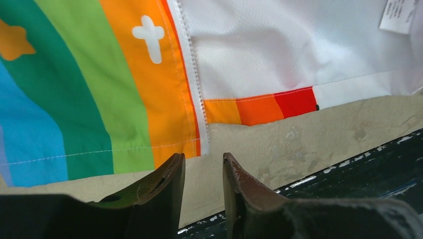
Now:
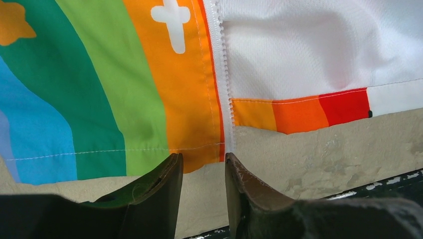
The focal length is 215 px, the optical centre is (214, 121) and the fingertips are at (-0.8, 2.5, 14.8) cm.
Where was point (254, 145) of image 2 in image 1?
[226, 139]
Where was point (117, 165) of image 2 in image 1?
[105, 164]
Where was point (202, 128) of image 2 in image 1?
[179, 126]
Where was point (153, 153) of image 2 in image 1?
[137, 151]
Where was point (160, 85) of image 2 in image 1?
[142, 91]
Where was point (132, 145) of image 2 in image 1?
[118, 145]
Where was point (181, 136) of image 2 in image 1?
[162, 134]
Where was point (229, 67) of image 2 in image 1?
[199, 73]
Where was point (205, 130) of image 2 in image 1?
[182, 128]
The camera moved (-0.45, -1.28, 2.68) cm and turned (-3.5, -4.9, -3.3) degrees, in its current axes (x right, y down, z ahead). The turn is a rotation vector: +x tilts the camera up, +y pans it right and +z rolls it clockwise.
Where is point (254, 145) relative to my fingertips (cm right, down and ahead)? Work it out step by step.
Match in image 1: (226, 139)
Lens distortion: small
With the camera's turn undone = (226, 139) rotated by (3.5, 4.9, 3.3) degrees = (244, 127)
Disparity in y = 127 - 145 = -18 px
Pixels from centre = 127 - 121 = 6 px
Depth = (focal length * move down - pixels from centre * move ahead) / disparity = (215 * (-1.28) - 6 * 2.68) / (-18) = (-275.2 - 16.08) / (-18) = -291.28 / (-18) = 16.2 cm
Right of the camera = (x - centre x) * depth / focal length = (254 - 214) * 16.2 / 215 = 3.0 cm
Down from the camera = (y - centre y) * depth / focal length = (145 - 121) * 16.2 / 215 = 1.8 cm
Offset = (right, down, depth) - fingertips = (3.0, 1.8, 16.2) - (-0.8, 2.5, 14.8) = (3.8, -0.7, 1.4) cm
Would closing now pinch that exact spot? maybe
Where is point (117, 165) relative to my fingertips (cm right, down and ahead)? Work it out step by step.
Match in image 1: (105, 164)
Lens distortion: small
With the camera's turn undone = (105, 164) rotated by (3.5, 4.9, 3.3) degrees = (126, 144)
Disparity in y = 144 - 165 = -21 px
Pixels from centre = 144 - 121 = 23 px
Depth = (focal length * move down - pixels from centre * move ahead) / disparity = (215 * (-1.28) - 23 * 2.68) / (-21) = (-275.2 - 61.64) / (-21) = -336.84 / (-21) = 16.0 cm
Right of the camera = (x - centre x) * depth / focal length = (117 - 214) * 16.0 / 215 = -7.2 cm
Down from the camera = (y - centre y) * depth / focal length = (165 - 121) * 16.0 / 215 = 3.3 cm
Offset = (right, down, depth) - fingertips = (-7.2, 3.3, 16.0) - (-0.8, 2.5, 14.8) = (-6.4, 0.8, 1.2) cm
Would closing now pinch that exact spot? no
